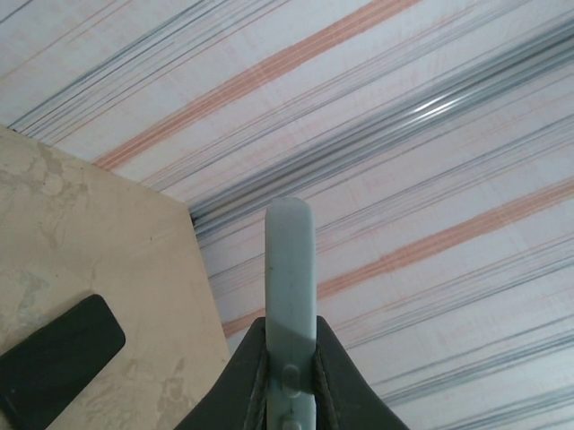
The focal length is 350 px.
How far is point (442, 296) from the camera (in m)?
0.641
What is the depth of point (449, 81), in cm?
67.0
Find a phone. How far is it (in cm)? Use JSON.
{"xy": [50, 366], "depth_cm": 32.8}
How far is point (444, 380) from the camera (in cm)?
61.0
